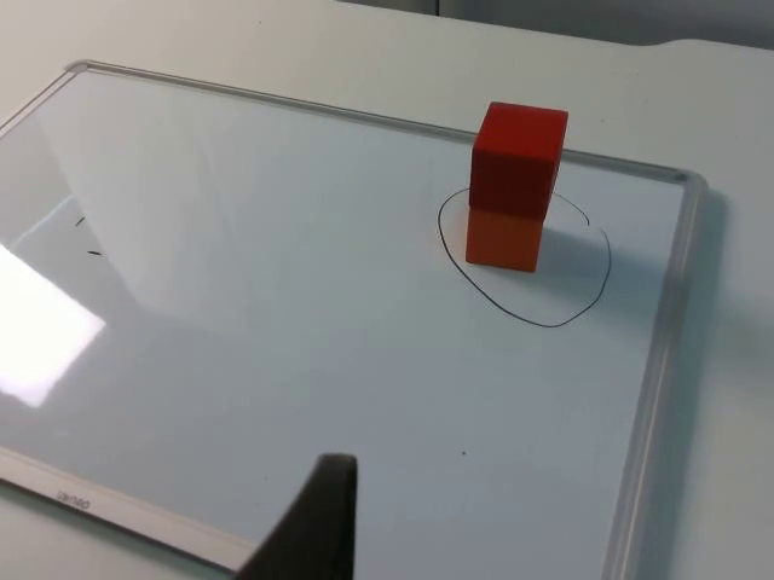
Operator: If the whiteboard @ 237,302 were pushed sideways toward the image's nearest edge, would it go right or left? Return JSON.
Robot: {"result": "left"}
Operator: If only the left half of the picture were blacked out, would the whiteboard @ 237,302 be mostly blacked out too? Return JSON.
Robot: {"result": "yes"}
